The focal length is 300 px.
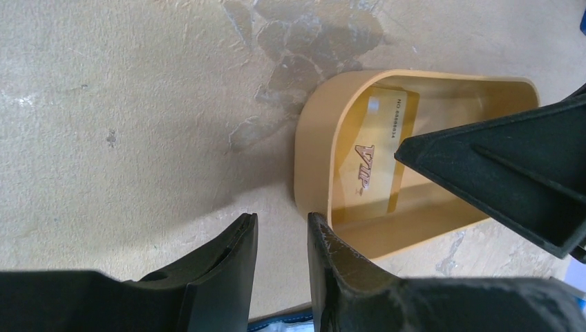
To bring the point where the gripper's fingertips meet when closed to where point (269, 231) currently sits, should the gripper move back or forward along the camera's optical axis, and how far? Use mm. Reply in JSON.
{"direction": "forward", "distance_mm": 30}

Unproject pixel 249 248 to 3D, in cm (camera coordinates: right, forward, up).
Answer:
(-1.9, 11.5, -3.1)

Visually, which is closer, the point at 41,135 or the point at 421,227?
the point at 41,135

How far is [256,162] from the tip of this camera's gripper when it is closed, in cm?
3.5

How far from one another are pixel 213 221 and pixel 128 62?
85 mm

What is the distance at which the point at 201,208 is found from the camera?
0.153m

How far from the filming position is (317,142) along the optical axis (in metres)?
0.147

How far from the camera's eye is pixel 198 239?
0.157 m

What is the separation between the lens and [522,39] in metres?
0.255

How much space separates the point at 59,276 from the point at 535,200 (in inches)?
6.35

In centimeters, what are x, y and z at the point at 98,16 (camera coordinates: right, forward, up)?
(-7.7, 11.3, 5.9)

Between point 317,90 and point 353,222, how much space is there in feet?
0.295

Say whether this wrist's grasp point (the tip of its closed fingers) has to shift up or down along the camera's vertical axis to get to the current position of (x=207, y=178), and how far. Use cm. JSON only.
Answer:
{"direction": "up", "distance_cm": 2.0}

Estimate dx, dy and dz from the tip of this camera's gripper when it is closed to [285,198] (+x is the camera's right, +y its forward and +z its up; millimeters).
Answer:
(1, 29, 8)

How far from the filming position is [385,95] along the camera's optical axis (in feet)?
0.599

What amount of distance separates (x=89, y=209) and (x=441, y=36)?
9.26 inches

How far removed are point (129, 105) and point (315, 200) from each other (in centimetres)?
9.6

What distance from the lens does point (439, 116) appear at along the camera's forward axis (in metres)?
0.216

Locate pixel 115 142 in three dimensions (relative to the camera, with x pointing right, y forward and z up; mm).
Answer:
(-79, 127, 11)

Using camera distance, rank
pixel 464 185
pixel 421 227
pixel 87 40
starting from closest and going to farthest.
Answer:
1. pixel 87 40
2. pixel 464 185
3. pixel 421 227

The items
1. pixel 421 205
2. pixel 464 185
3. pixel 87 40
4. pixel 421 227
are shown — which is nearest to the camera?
pixel 87 40

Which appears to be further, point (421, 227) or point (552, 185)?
point (421, 227)

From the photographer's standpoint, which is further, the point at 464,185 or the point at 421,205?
the point at 421,205

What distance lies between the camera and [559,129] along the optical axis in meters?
0.124

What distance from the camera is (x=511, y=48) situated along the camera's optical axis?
25.1 centimetres

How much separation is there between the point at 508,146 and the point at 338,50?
0.099 m

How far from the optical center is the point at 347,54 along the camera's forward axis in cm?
17.2
